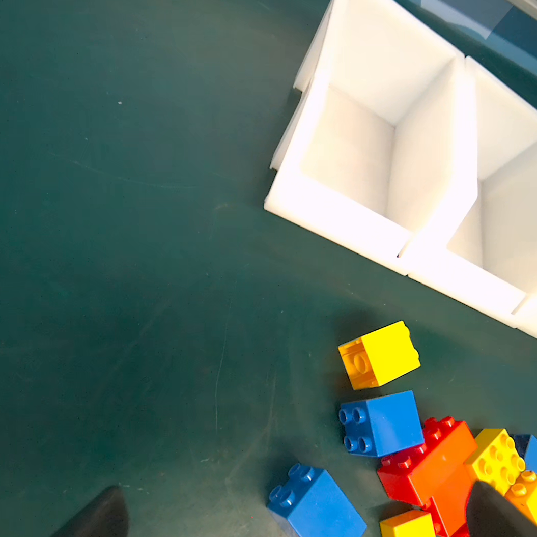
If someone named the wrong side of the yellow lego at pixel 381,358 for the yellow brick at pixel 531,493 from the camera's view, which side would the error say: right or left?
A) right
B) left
B) left
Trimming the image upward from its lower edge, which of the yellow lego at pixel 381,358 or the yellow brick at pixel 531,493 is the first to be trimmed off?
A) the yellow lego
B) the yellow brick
B) the yellow brick
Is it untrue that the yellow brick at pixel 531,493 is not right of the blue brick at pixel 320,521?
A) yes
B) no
A) yes
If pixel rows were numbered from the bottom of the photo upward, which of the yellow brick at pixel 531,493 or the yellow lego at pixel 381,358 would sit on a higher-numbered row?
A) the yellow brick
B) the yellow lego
B) the yellow lego
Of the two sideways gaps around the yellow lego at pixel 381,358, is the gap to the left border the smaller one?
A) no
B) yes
A) no
